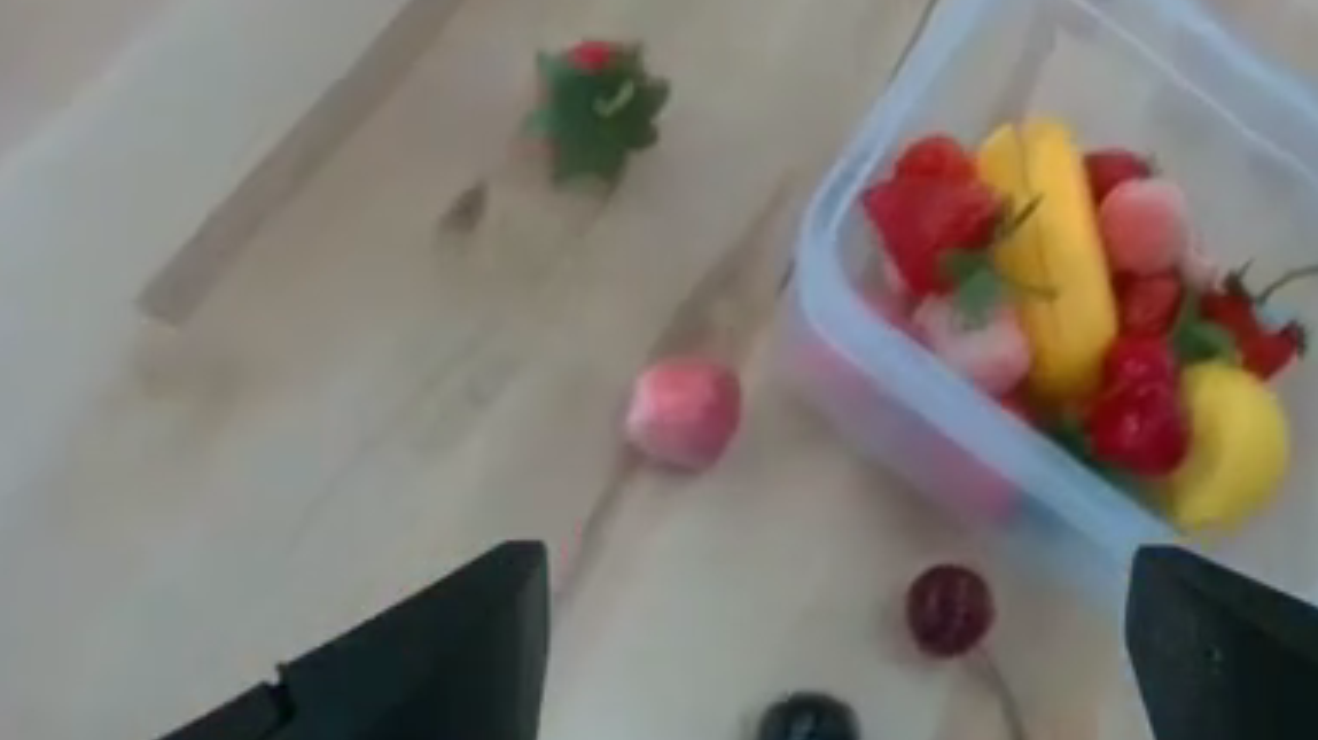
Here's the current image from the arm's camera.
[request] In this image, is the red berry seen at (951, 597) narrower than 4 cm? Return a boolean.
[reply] true
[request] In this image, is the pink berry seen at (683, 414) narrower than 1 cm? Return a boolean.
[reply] false
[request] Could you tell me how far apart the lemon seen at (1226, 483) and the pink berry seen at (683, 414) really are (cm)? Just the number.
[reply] 14.7
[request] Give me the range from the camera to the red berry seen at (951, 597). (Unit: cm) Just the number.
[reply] 27.7
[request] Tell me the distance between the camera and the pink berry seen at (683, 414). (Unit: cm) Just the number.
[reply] 27.0
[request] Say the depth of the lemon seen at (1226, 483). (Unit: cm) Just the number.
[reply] 29.7
